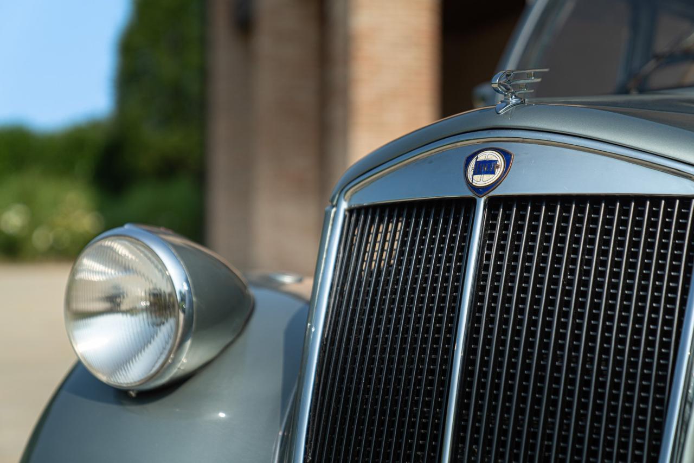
sensor-to-point column 211, row 287 distance ... 4.9 ft
camera depth of the blue enamel badge near column 486, row 169 ... 4.2 ft
the chrome bezel near column 181, row 301 camera depth ... 4.7 ft
camera proximity point column 526, row 124 vs point column 228, row 302 ... point column 526, row 124
depth reading for the headlight lens ... 4.7 ft
camera-to-point column 396, row 175 distance ... 4.5 ft
